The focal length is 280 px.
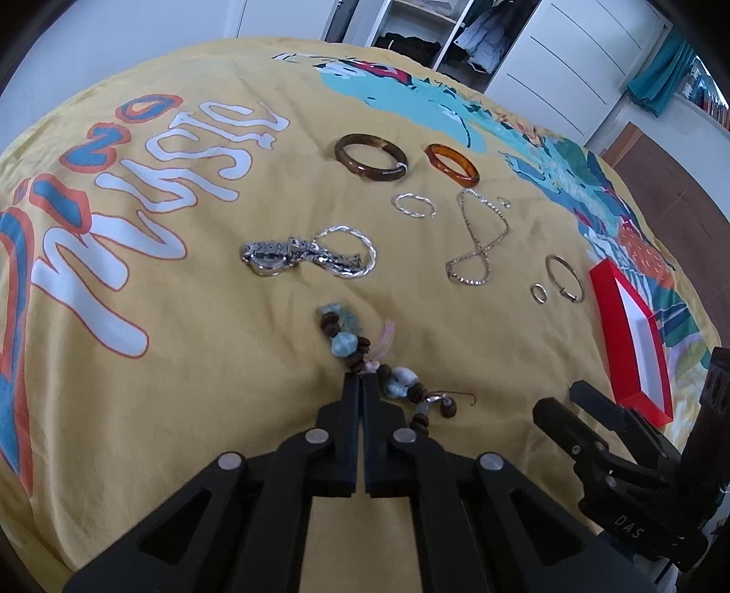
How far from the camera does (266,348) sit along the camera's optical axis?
11.9cm

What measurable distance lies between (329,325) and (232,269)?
0.194ft

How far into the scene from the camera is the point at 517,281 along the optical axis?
22.4 cm

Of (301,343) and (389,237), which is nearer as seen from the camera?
(301,343)

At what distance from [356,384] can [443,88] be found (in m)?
0.813

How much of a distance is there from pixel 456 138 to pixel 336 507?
1.533ft

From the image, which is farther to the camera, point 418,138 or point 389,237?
point 418,138

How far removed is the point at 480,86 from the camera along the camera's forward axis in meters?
1.133

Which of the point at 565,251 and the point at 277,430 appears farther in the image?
the point at 565,251

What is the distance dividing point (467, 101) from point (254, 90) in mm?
688

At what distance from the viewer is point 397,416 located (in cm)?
9.0

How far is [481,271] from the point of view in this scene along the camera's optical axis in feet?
0.692

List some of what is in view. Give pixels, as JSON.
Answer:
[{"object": "beaded bracelet", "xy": [353, 346]}]

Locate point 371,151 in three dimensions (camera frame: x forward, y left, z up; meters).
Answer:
(0.257, -0.010, 0.161)

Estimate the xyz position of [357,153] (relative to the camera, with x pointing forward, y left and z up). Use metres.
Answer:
(0.249, 0.004, 0.154)

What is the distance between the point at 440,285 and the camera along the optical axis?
0.605ft

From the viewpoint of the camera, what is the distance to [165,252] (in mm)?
119

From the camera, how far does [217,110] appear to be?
211 mm
